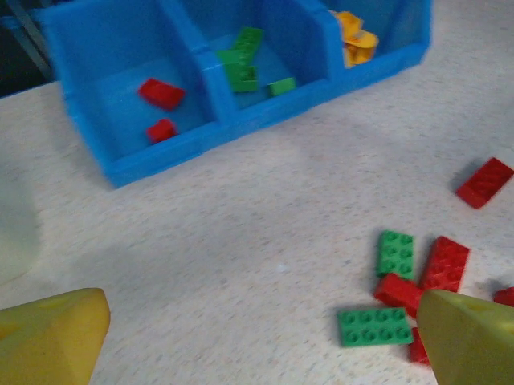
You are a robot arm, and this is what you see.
If a pan meant to centre the small red plastic brick at (445, 268) went the right way but far too far, which edge of the view would the small red plastic brick at (445, 268) drift toward, left or right? -> Left
Reading the image from its top edge downward, does the small red plastic brick at (445, 268) come after the red lego at (487, 180)? -> Yes
Because of the small red plastic brick at (445, 268), which side of the frame is the risky lane, right or left? -> Right
